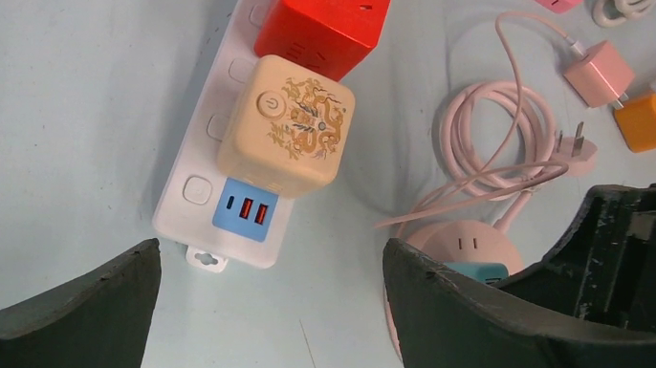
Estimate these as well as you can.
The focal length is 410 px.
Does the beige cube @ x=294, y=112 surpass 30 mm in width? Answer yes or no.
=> Yes.
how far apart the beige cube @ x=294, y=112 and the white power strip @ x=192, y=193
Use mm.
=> 80 mm.
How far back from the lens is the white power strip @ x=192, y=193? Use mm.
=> 243 mm.
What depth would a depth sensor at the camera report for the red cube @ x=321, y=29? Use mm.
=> 220 mm.
